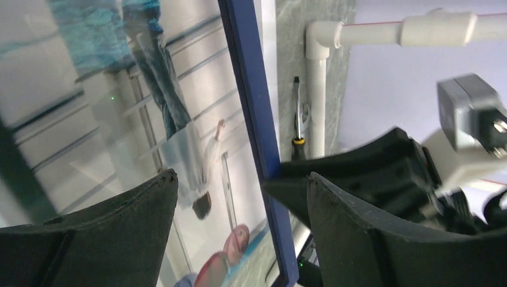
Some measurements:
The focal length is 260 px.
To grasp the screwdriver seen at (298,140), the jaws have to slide right.
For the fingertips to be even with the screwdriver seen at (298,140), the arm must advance 18.1 centimetres.
